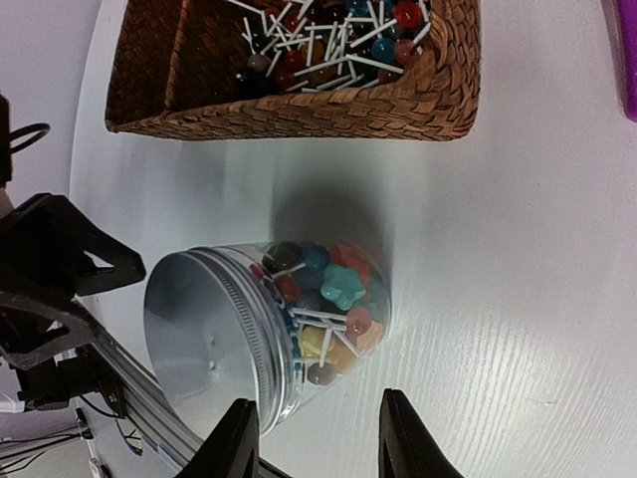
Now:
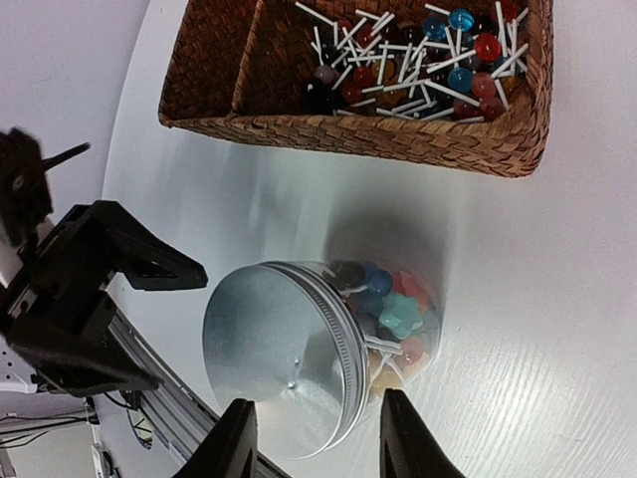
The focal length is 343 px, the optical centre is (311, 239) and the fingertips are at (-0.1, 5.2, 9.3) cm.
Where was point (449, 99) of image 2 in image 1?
[375, 70]
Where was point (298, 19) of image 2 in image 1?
[226, 12]
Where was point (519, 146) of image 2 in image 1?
[437, 105]
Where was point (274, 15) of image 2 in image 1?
[202, 11]
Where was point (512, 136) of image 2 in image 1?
[422, 94]
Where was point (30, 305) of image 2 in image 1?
out of view
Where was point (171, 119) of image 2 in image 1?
[117, 124]
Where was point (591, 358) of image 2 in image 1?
[551, 315]
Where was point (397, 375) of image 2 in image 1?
[349, 349]
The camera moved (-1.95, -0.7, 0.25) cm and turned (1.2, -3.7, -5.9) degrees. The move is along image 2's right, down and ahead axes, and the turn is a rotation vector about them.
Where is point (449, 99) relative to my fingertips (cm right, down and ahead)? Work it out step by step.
Match in image 1: (375, 70)
Lens distortion: too large to triangulate
Depth ≈ 15.7 cm
Right of the camera ≈ 7.1 cm
Down from the camera ≈ -7.3 cm
From the fingertips = (right, down, depth) - fingertips = (7.1, -7.3, 15.7) - (-0.1, 5.2, 9.3) = (7.2, -12.5, 6.4) cm
Between the fingers? no
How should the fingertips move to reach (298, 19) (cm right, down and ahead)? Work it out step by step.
Match in image 1: (226, 12)
Lens distortion: too large to triangulate
Depth ≈ 19.3 cm
Right of the camera ≈ -0.9 cm
Down from the camera ≈ -14.4 cm
From the fingertips = (right, down, depth) - fingertips = (-0.9, -14.4, 19.3) - (-0.1, 5.2, 9.3) = (-0.8, -19.6, 10.0) cm
Between the fingers? no
